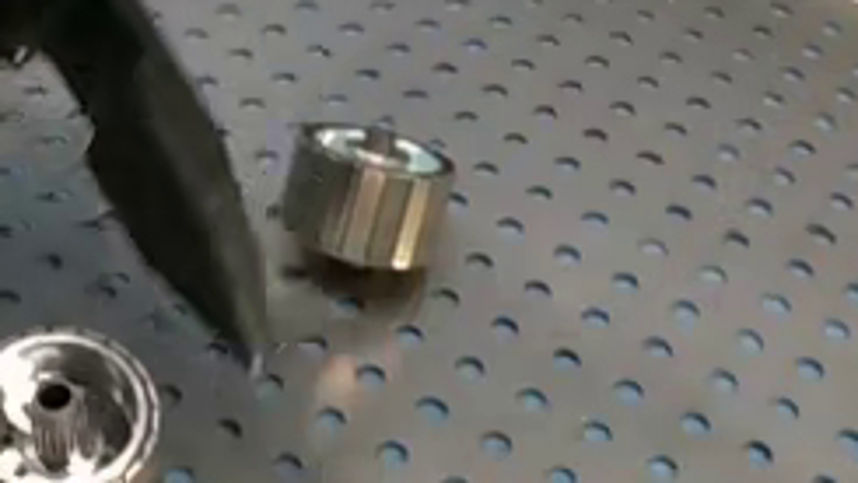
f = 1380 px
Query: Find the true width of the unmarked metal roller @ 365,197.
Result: 1.4 inches
